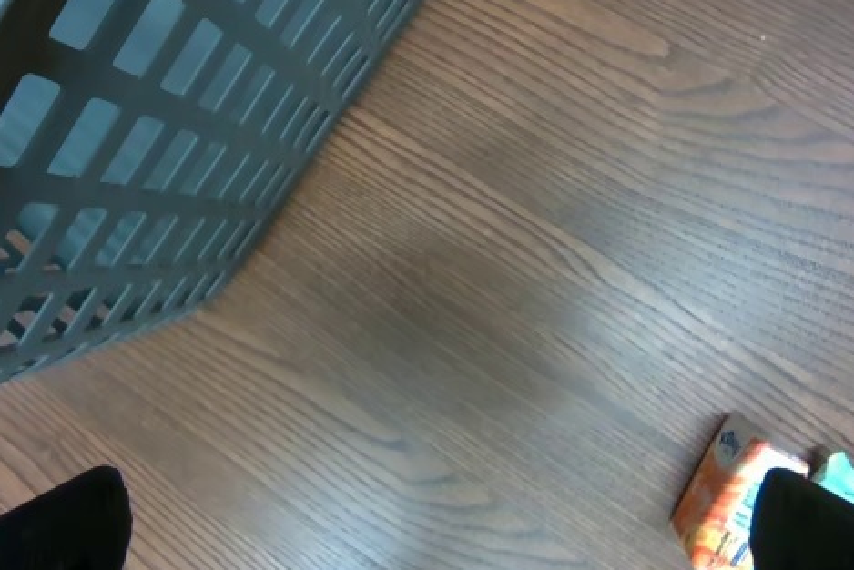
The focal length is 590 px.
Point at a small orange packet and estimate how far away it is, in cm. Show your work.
Pixel: (714, 508)
Edges: (695, 569), (767, 443)
Size in the image = √((767 - 695)² + (569 - 443)²) = 145 px
Actual size ≈ 7.4 cm
Distance from the camera = focal length × actual size / size in the image = 590 × 7.4 / 145 = 30.1 cm
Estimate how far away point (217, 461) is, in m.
0.398
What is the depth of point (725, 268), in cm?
33.8
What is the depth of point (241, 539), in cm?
39.7
